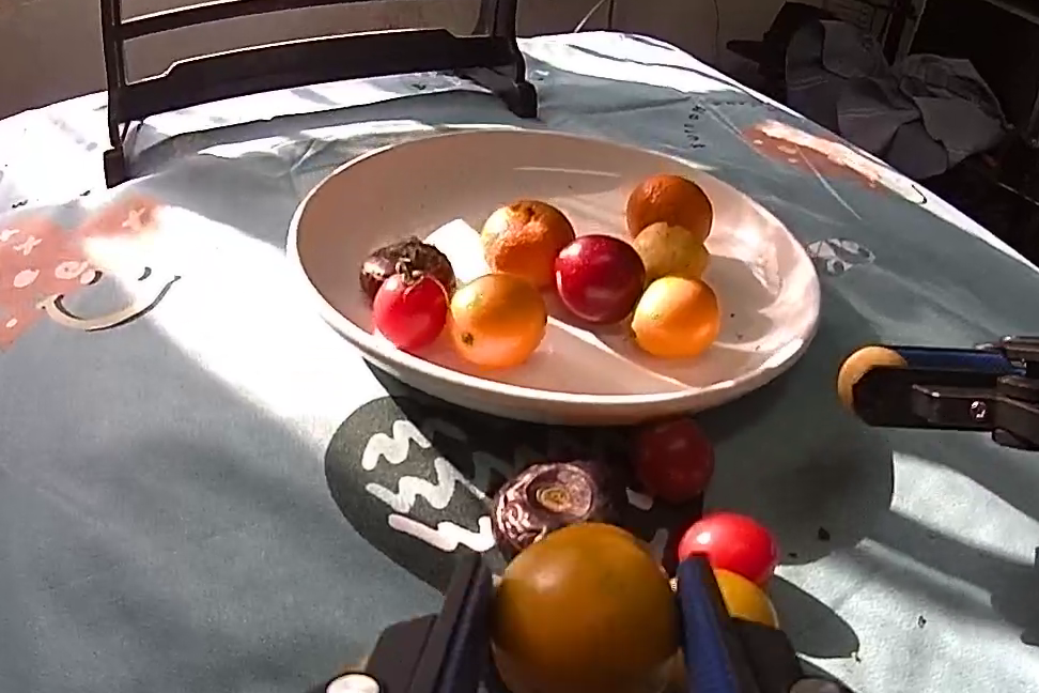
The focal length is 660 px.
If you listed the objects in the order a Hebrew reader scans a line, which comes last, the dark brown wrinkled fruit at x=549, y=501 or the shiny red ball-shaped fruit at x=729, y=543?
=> the dark brown wrinkled fruit
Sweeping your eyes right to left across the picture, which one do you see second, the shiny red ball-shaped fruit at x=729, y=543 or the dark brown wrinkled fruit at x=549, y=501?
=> the dark brown wrinkled fruit
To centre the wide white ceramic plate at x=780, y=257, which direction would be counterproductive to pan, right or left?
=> left
